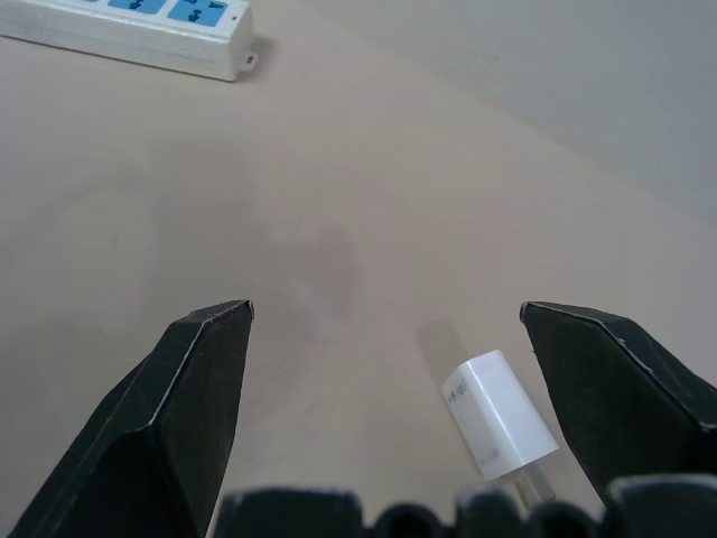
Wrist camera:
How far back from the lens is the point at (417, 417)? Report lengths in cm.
Looks like 20.8 centimeters.
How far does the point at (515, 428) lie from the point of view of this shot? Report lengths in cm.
Roughly 18.3 centimeters from the viewpoint.
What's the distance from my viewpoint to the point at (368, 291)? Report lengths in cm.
It's roughly 24.0 centimeters from the lens.
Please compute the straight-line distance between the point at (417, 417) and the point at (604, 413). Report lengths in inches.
About 5.6 inches apart.
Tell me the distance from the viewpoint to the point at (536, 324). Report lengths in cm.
It's roughly 9.9 centimeters from the lens.
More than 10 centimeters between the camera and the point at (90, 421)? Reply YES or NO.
NO.
